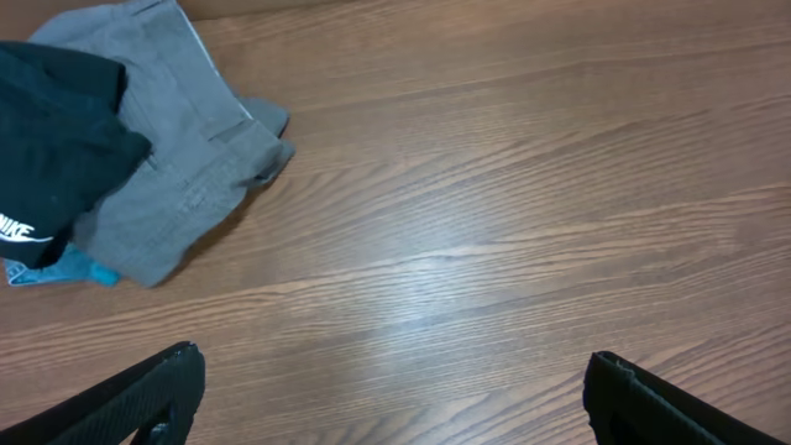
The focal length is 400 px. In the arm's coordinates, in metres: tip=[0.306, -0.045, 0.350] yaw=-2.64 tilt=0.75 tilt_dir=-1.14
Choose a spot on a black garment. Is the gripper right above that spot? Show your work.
Black garment: pixel (56, 142)
Where the gripper would land: (373, 349)
Offset right in the picture ≈ -0.277 m
Offset up in the picture ≈ 0.168 m
Picture right, in the arm's axes = (cos(yaw), sin(yaw)) = (cos(-2.64), sin(-2.64)) = (-0.877, -0.481)
Picture up, in the arm's axes = (-sin(yaw), cos(yaw)) = (0.481, -0.877)
Move = offset right × picture right + offset up × picture up = -0.277 × (-0.877, -0.481) + 0.168 × (0.481, -0.877) = (0.324, -0.014) m
Target = tip + move = (0.306, -0.045) + (0.324, -0.014) = (0.630, -0.059) m
Distance to move = √(0.324² + (-0.014)²) = 0.324 m
Lined up (within 0.02 m)? 0.324 ≥ 0.02, so no
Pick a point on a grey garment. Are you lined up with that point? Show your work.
Grey garment: pixel (192, 153)
Where the gripper would land: (373, 349)
Offset right in the picture ≈ -0.185 m
Offset up in the picture ≈ 0.183 m
Picture right, in the arm's axes = (cos(yaw), sin(yaw)) = (cos(-2.64), sin(-2.64)) = (-0.877, -0.481)
Picture up, in the arm's axes = (-sin(yaw), cos(yaw)) = (0.481, -0.877)
Move = offset right × picture right + offset up × picture up = -0.185 × (-0.877, -0.481) + 0.183 × (0.481, -0.877) = (0.250, -0.072) m
Target = tip + move = (0.306, -0.045) + (0.250, -0.072) = (0.556, -0.117) m
Distance to move = √(0.250² + (-0.072)²) = 0.260 m
Lined up (within 0.02 m)? 0.260 ≥ 0.02, so no
